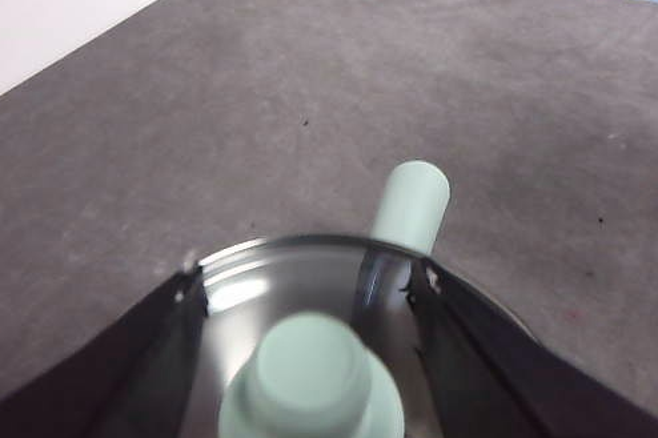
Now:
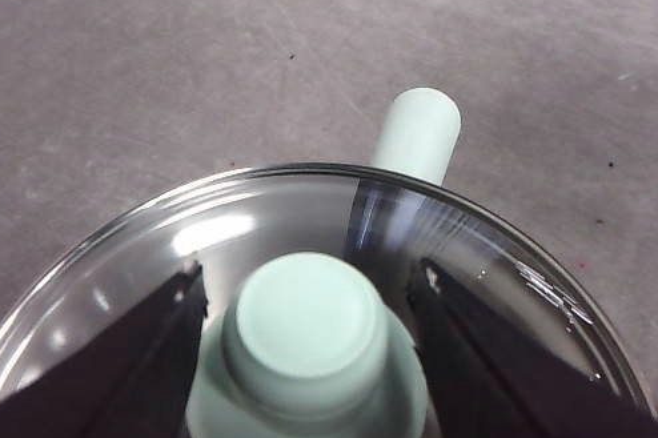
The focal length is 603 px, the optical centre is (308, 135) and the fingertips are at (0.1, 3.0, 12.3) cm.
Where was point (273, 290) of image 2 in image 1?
[287, 346]
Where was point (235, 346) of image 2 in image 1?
[254, 387]
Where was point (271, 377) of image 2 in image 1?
[281, 410]
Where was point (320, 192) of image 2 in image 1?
[329, 258]
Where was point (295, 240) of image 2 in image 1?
[306, 301]
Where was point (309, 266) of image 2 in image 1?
[314, 327]
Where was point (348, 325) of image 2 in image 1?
[343, 372]
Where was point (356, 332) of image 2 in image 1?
[349, 377]
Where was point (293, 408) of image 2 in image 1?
[303, 435]
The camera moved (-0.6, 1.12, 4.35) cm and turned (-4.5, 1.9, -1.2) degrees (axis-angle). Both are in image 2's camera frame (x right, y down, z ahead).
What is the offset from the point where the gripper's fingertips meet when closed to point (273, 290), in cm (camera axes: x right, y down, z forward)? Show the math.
Same point in image 1: (287, 346)
Lens distortion: small
With the camera's turn undone = (287, 346) rotated by (4.5, -1.9, 1.2) degrees = (264, 294)
Disparity in x = 264 - 273 = -9 px, too small to triangulate
Depth ≈ 11.4 cm
Right of the camera = (x - centre x) × depth / focal length = (273 - 308) × 11.4 / 603 = -0.7 cm
Down from the camera = (y - centre y) × depth / focal length = (290 - 135) × 11.4 / 603 = 2.9 cm
From the fingertips = (right, down, depth) - fingertips = (-0.7, 2.9, 11.4) - (0.1, 3.0, 12.3) = (-0.8, -0.1, -0.9) cm
Is that point where the fingertips would close? yes
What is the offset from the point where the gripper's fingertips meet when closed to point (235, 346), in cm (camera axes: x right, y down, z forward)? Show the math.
Same point in image 1: (254, 387)
Lens distortion: small, but the point shifts too little to triangulate reliably
Depth ≈ 10.7 cm
Right of the camera = (x - centre x) × depth / focal length = (235 - 308) × 10.7 / 603 = -1.3 cm
Down from the camera = (y - centre y) × depth / focal length = (346 - 135) × 10.7 / 603 = 3.7 cm
From the fingertips = (right, down, depth) - fingertips = (-1.3, 3.7, 10.7) - (0.1, 3.0, 12.3) = (-1.4, 0.7, -1.6) cm
Is that point where the fingertips would close? yes
